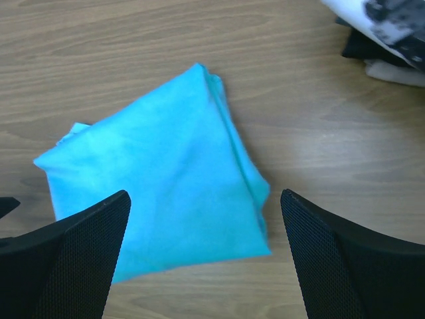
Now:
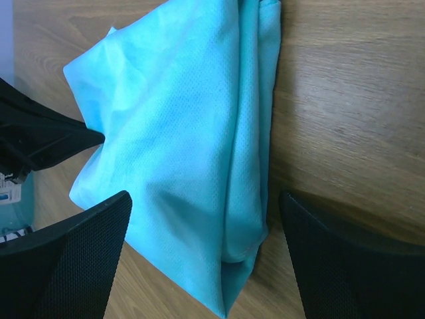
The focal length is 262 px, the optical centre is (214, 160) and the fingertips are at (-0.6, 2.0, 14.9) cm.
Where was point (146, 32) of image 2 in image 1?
[135, 116]
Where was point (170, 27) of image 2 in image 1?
[160, 107]
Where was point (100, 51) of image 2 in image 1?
[83, 141]
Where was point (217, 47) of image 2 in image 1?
[209, 105]
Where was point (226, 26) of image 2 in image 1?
[210, 95]
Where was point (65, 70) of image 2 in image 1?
[36, 162]
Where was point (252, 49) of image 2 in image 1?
[222, 103]
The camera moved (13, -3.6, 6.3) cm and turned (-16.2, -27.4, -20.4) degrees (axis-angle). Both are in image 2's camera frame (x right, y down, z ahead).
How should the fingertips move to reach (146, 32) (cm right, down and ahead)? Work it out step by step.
Match in image 1: (135, 116)
Lens distortion: small
With the camera's turn undone = (135, 116) rotated by (16.2, 27.4, 20.4) degrees = (297, 30)
Disparity in x = 297 - 146 = 151 px
Pixels from centre = 297 - 214 = 83 px
Depth = (focal length * move right - pixels from centre * move ahead) / disparity = (262 * 13 - 83 * 6.3) / 151 = (3406 - 522.9) / 151 = 2883.1 / 151 = 19.1 cm
Right of the camera: about -5.0 cm
Down from the camera: about -9.5 cm
Offset = (right, down, depth) - fingertips = (-5.0, -9.5, 19.1) - (-0.6, 2.0, 14.9) = (-4.4, -11.5, 4.2) cm
Between the fingers? no
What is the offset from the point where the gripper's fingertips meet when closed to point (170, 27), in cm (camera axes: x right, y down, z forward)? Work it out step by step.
Match in image 1: (160, 107)
Lens distortion: small
With the camera's turn undone = (160, 107) rotated by (16.2, 27.4, 20.4) degrees = (328, 25)
Disparity in x = 328 - 170 = 158 px
Pixels from centre = 328 - 214 = 114 px
Depth = (focal length * move right - pixels from centre * move ahead) / disparity = (262 * 13 - 114 * 6.3) / 158 = (3406 - 718.2) / 158 = 2687.8 / 158 = 17.0 cm
Right of the camera = (x - centre x) * depth / focal length = (170 - 214) * 17.0 / 262 = -2.9 cm
Down from the camera = (y - centre y) * depth / focal length = (27 - 160) * 17.0 / 262 = -8.6 cm
Offset = (right, down, depth) - fingertips = (-2.9, -8.6, 17.0) - (-0.6, 2.0, 14.9) = (-2.3, -10.6, 2.1) cm
Between the fingers? no
